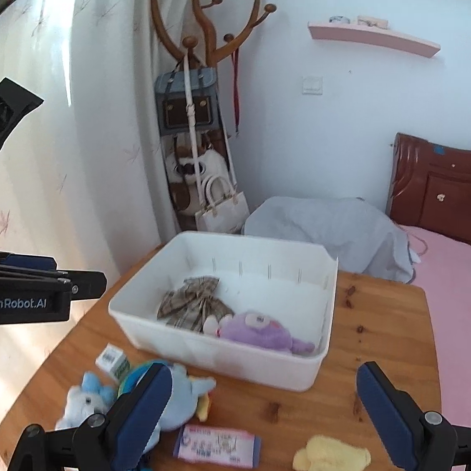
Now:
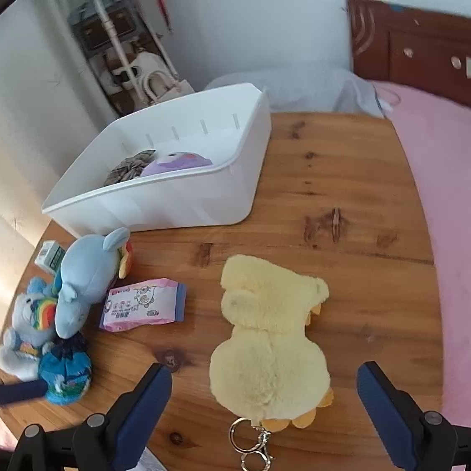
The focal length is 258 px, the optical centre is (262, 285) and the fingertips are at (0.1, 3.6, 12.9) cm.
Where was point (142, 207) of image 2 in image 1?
[223, 359]
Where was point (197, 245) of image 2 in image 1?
[267, 402]
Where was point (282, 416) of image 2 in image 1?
out of view
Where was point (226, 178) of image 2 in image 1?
[311, 367]
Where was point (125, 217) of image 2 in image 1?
[202, 358]
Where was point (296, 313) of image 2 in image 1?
out of view
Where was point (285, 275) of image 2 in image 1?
[350, 451]
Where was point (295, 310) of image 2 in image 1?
out of view
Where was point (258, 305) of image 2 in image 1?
out of view
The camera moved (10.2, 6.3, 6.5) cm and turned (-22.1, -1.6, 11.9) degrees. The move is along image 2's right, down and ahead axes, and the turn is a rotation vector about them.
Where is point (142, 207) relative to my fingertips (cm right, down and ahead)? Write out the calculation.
Match in image 1: (223, 359)
Lens distortion: too large to triangulate
Depth ≈ 24.9 cm
Right of the camera ≈ -12.9 cm
Down from the camera ≈ -8.4 cm
From the fingertips = (right, down, depth) - fingertips = (-12.9, -8.4, 24.9) - (0.1, 3.6, 12.9) = (-13.0, -12.0, 12.0) cm
Between the fingers? no
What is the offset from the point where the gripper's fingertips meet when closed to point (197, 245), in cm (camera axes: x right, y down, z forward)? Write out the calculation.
Match in image 1: (267, 402)
Lens distortion: small
Corrected for the turn = (267, 402) rotated by (22.1, 1.6, -11.9) degrees = (286, 292)
Disparity in x = 286 - 197 = 89 px
Pixels from centre = 286 - 262 = 24 px
Depth = (focal length × move right - pixels from centre × move ahead) / disparity = (258 × 10.2 - 24 × 6.5) / 89 = (2631.6 - 156) / 89 = 2475.6 / 89 = 27.8 cm
Right of the camera ≈ -7.1 cm
Down from the camera ≈ -4.5 cm
From the fingertips = (right, down, depth) - fingertips = (-7.1, -4.5, 27.8) - (0.1, 3.6, 12.9) = (-7.2, -8.1, 14.9) cm
Between the fingers? no
